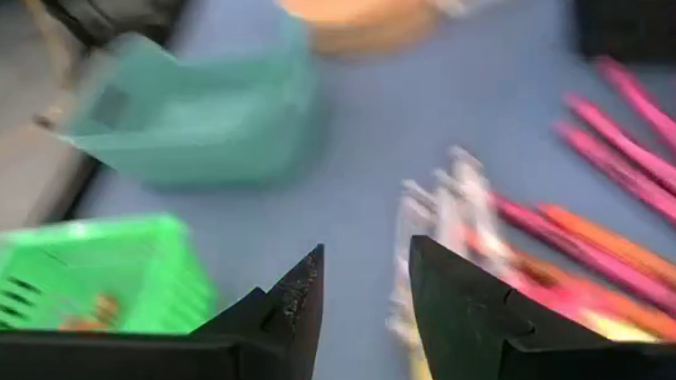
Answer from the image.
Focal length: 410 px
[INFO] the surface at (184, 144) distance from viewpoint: 20.7 cm
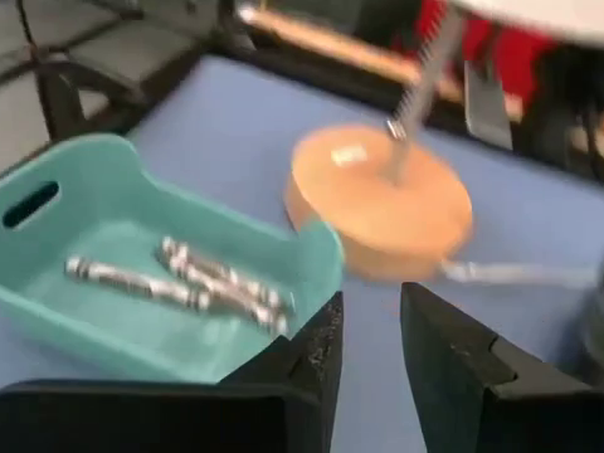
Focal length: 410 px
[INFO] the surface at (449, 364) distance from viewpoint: 6.7 cm
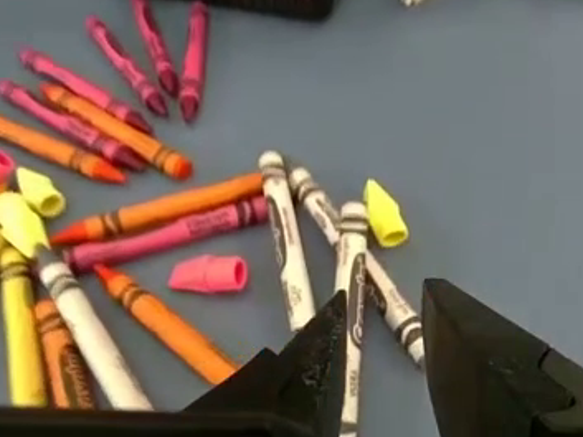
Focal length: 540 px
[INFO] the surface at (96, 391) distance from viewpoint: 15.3 cm
